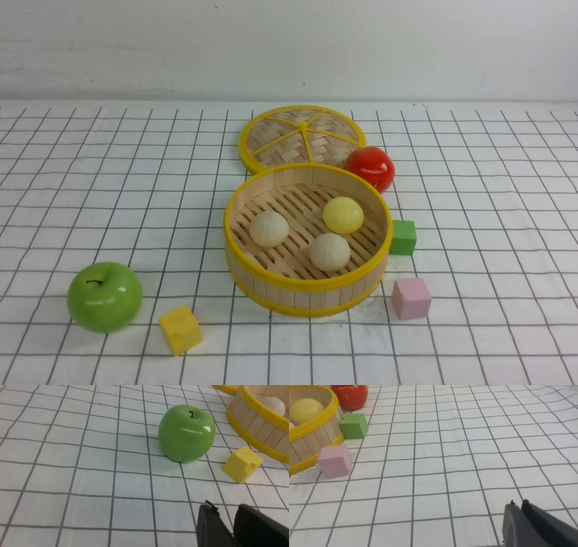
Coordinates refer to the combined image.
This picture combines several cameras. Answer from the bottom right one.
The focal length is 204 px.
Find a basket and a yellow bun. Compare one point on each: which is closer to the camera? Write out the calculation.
Basket: pixel (309, 439), depth ~ 31.4 cm
Yellow bun: pixel (305, 409), depth ~ 36.2 cm
Compare the depths: 31.4 < 36.2
Answer: basket
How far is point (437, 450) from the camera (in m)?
0.35
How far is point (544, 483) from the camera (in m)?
0.29
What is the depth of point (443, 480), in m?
0.30
